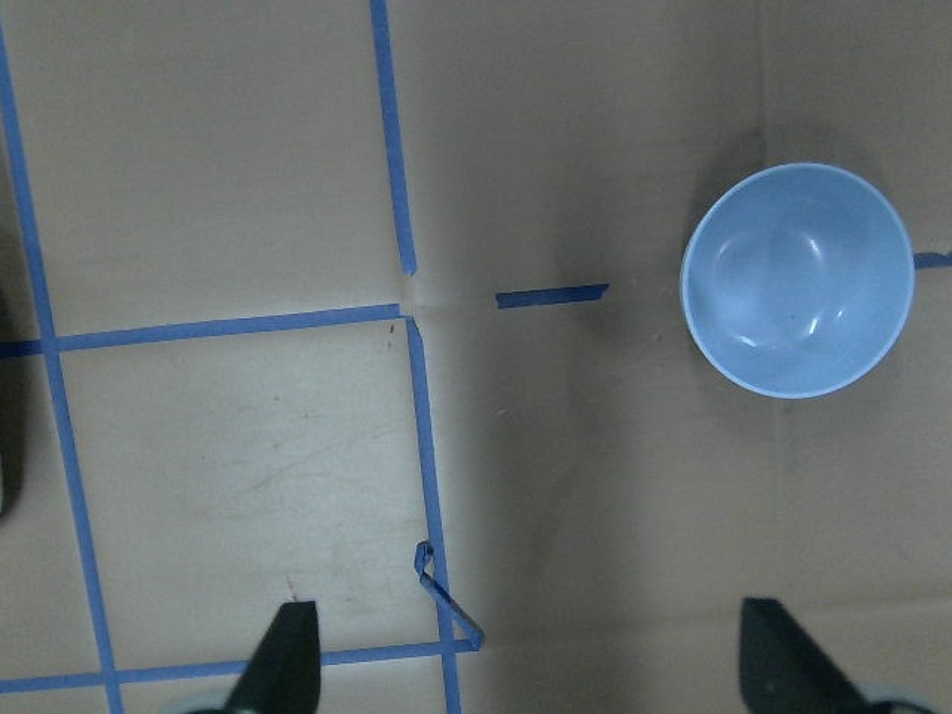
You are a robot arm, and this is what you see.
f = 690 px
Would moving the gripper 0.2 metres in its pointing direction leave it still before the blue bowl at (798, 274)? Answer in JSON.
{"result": true}
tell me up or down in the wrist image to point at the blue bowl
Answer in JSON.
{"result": "up"}
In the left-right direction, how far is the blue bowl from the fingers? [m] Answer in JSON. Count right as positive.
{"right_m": 0.19}
